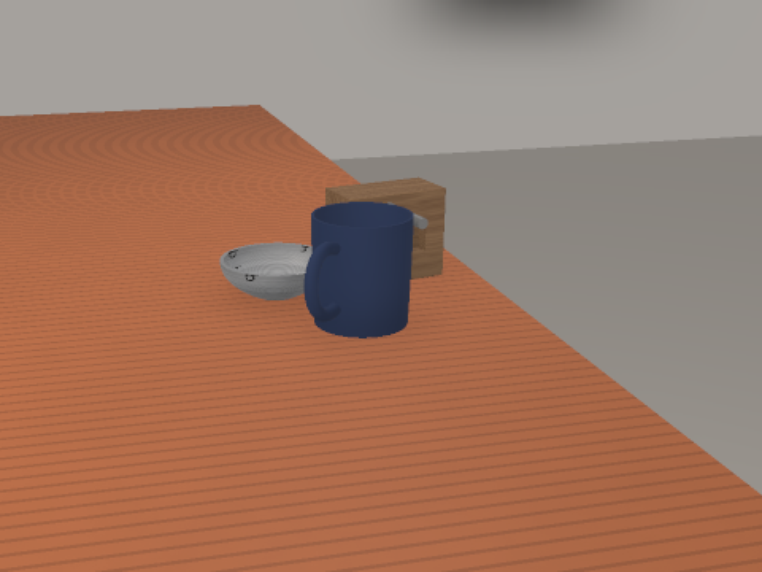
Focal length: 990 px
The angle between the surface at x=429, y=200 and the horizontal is 90°.
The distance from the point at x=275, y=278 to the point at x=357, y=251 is 9.1 cm.
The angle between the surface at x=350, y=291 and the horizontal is 88°.
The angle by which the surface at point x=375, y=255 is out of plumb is 1°.
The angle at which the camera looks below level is 19°.
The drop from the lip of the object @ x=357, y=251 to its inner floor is 7.9 cm.
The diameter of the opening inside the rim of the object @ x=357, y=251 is 7.2 cm.
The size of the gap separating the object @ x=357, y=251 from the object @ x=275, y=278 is 0.9 cm.
